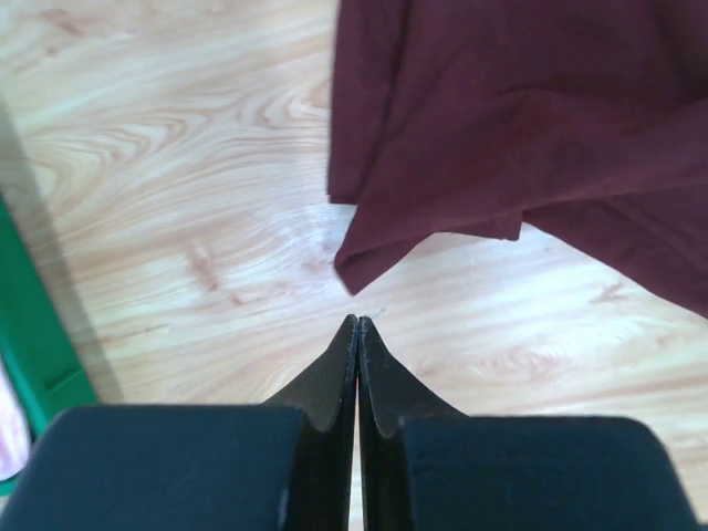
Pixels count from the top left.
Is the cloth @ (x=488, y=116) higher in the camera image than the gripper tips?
Yes.
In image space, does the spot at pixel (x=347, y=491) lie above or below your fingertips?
Below.
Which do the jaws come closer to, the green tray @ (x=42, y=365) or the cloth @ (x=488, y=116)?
The cloth.
